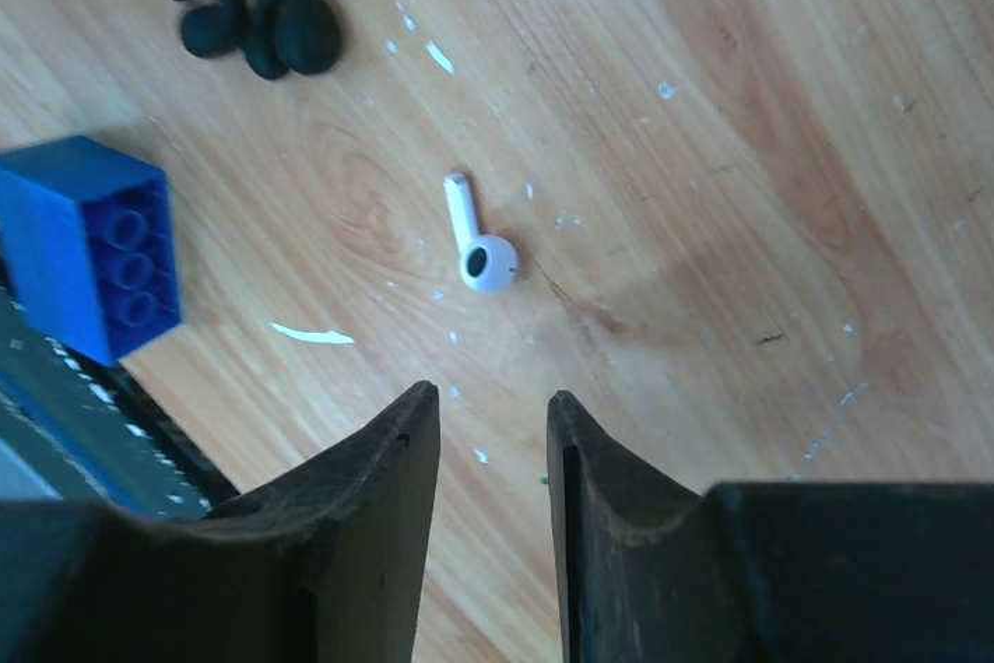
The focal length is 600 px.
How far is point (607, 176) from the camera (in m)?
0.143
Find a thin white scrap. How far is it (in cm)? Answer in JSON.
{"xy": [318, 337], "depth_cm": 20.7}
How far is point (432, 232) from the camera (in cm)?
16.9
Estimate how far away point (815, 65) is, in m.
0.117
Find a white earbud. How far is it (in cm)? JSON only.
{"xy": [485, 251], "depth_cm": 15.6}
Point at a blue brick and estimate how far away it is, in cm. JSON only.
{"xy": [78, 197], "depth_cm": 17.3}
